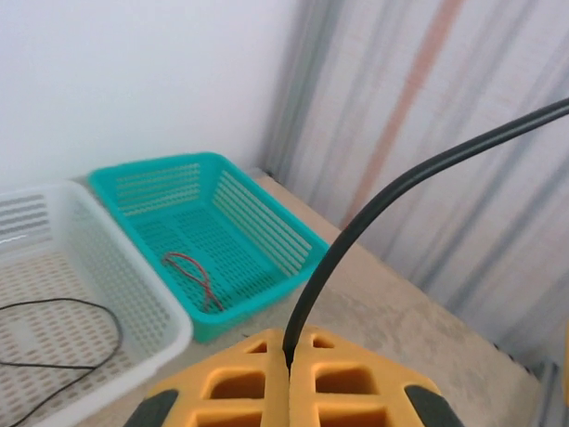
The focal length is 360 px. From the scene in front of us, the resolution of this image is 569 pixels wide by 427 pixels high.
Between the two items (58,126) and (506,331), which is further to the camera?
(506,331)

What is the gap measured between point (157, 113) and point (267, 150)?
0.359m

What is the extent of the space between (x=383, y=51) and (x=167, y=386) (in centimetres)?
78.5

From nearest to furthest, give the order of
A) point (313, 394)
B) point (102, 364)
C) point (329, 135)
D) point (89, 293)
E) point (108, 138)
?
1. point (313, 394)
2. point (102, 364)
3. point (89, 293)
4. point (108, 138)
5. point (329, 135)

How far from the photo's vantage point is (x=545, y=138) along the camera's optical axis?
0.591 meters

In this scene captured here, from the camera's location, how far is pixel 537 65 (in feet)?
1.879

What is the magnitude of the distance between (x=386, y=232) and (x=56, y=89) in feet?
2.265

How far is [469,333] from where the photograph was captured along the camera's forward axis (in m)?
0.674

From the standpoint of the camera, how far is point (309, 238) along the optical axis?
60.4cm

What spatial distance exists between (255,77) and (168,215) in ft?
1.250

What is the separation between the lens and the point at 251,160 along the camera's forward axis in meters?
1.006

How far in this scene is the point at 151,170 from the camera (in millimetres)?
649

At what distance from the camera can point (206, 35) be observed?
68.2 cm

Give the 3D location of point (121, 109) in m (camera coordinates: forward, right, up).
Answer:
(0.645, -0.293, 0.188)

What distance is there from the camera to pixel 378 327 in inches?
24.57

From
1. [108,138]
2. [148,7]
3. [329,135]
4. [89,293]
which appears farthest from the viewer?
[329,135]

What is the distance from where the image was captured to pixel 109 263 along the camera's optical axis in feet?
1.624

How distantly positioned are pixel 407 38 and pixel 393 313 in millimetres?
522

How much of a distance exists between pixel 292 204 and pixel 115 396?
59.1cm

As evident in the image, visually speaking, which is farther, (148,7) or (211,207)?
(211,207)

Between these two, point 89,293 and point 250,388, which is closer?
point 250,388

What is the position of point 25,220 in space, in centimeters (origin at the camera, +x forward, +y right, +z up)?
(52.3, -37.8, -1.0)

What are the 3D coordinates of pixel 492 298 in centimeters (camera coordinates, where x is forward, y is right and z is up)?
(71.2, 41.3, -16.8)
